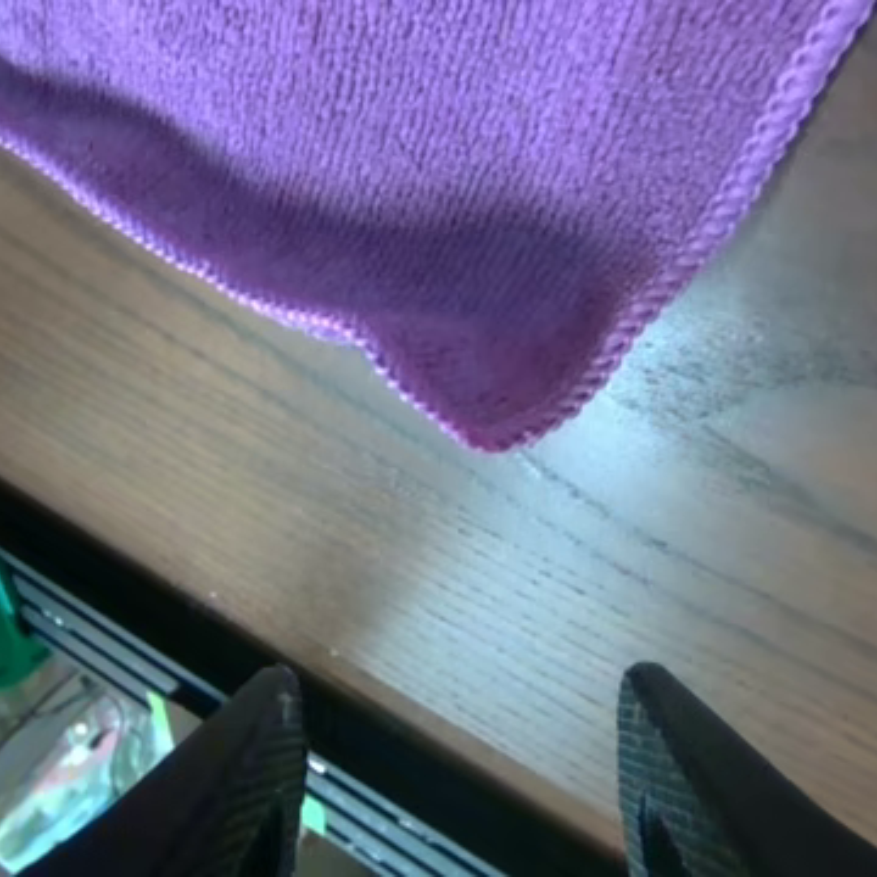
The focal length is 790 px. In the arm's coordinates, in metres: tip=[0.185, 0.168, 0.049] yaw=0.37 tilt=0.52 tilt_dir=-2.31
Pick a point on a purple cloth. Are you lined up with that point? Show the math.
Purple cloth: at (454, 179)
Where the gripper would land: (620, 433)
Error right in the image ≈ -0.032 m
Error up in the image ≈ 0.041 m
Image right, in the arm's axes = (cos(yaw), sin(yaw)) = (cos(0.37), sin(0.37)) = (0.932, 0.362)
Image up, in the arm's axes = (-sin(yaw), cos(yaw)) = (-0.362, 0.932)
Move = error right * image right + error up * image up = -0.032 * (0.932, 0.362) + 0.041 * (-0.362, 0.932) = (-0.045, 0.027) m
Goal = tip + move = (0.185, 0.168) + (-0.045, 0.027) = (0.140, 0.195) m
Distance to move = sqrt((-0.045)^2 + 0.027^2) = 0.052 m
Lined up (within 0.02 m)? 0.052 >= 0.02, so no
